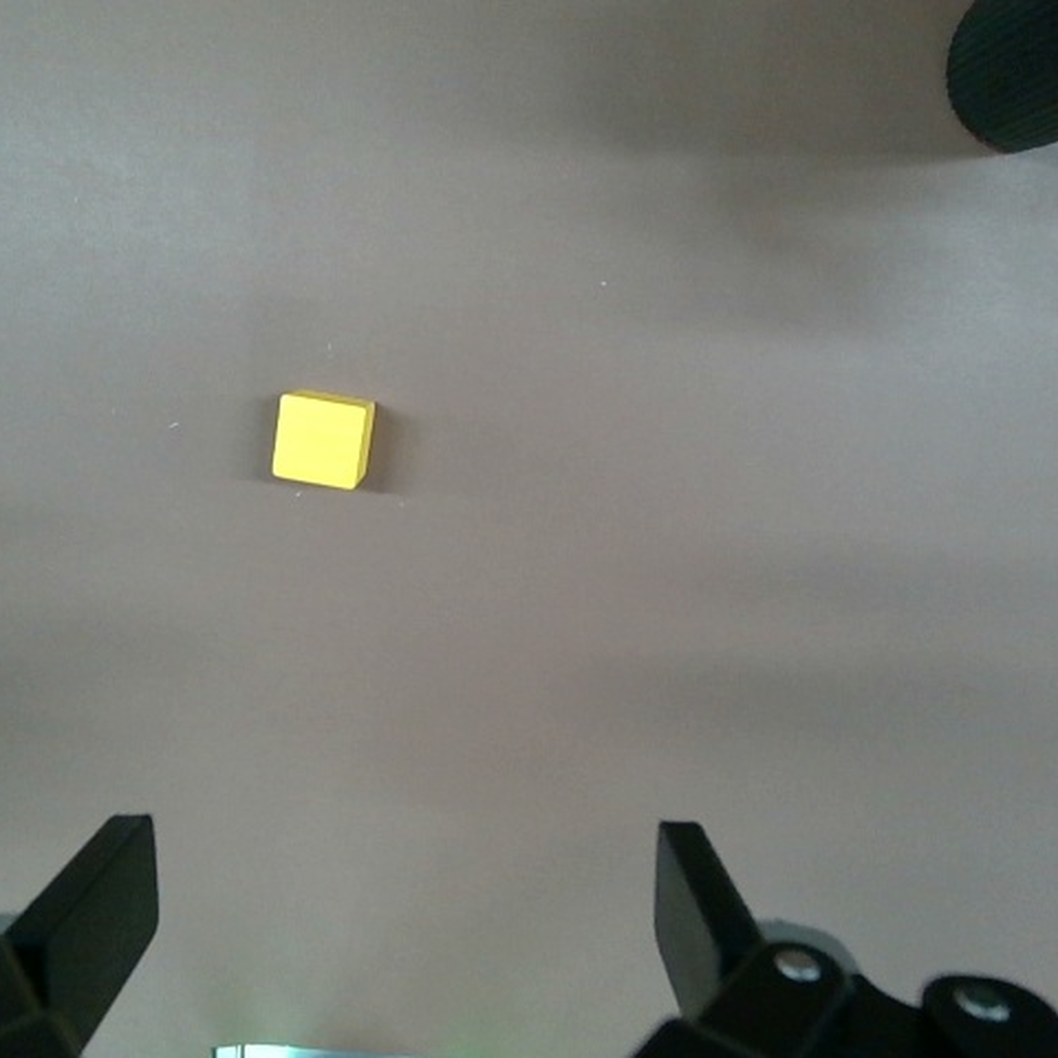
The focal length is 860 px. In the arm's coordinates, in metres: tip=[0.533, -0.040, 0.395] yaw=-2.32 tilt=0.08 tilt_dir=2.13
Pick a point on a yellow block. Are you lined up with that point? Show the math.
Yellow block: at (325, 437)
Where the gripper would land: (460, 505)
Gap right in the picture ≈ -0.076 m
Gap up in the picture ≈ 0.049 m
Picture right, in the arm's axes = (cos(yaw), sin(yaw)) = (cos(-2.32), sin(-2.32)) = (-0.681, -0.732)
Picture up, in the arm's axes = (-sin(yaw), cos(yaw)) = (0.732, -0.681)
Move = gap right × picture right + gap up × picture up = -0.076 × (-0.681, -0.732) + 0.049 × (0.732, -0.681) = (0.088, 0.022) m
Target = tip + move = (0.533, -0.040) + (0.088, 0.022) = (0.621, -0.018) m
Distance to move = √(0.088² + 0.022²) = 0.091 m
Lined up (within 0.02 m)? 0.091 ≥ 0.02, so no
